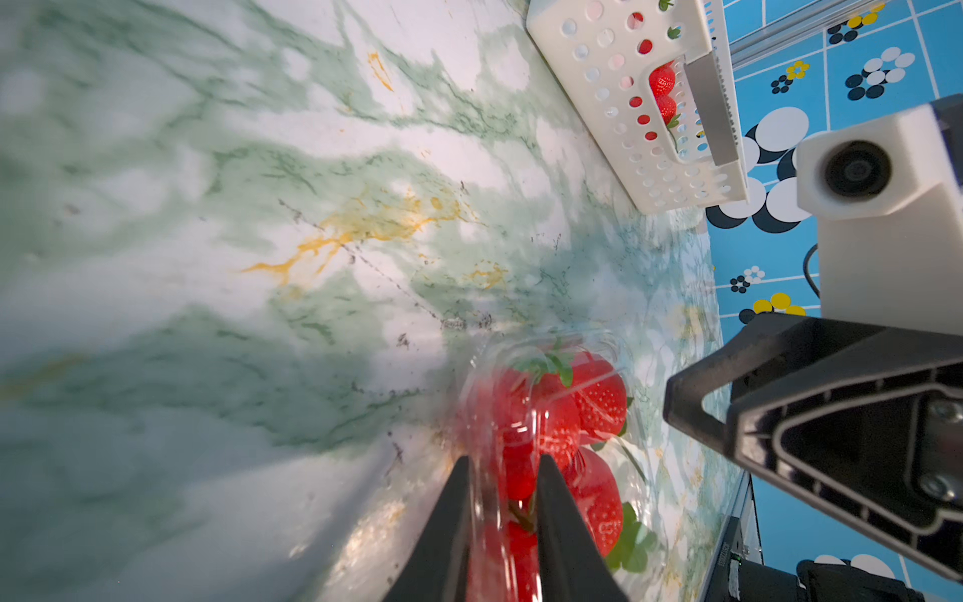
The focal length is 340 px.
**What's the range from the camera to the white perforated basket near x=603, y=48? No need to be exact.**
It's roughly 19 centimeters from the lens.

**What's the range from the camera to the red strawberry near x=590, y=479? No need to be exact.**
It's roughly 13 centimeters from the lens.

**lateral delta fingertips to the red strawberry near x=590, y=479
No need to be exact.**
It's 3 centimeters to the right.

**For a straight-on approach to the white perforated basket, what lateral and vertical repositioning does the gripper need first? No need to be exact.**
Go 6 centimeters to the right and 11 centimeters up.

**Looking through the gripper camera, what's the vertical distance between the gripper's aim line and the red strawberry near x=590, y=479? No need to be exact.**
3 centimeters down in the tool frame.

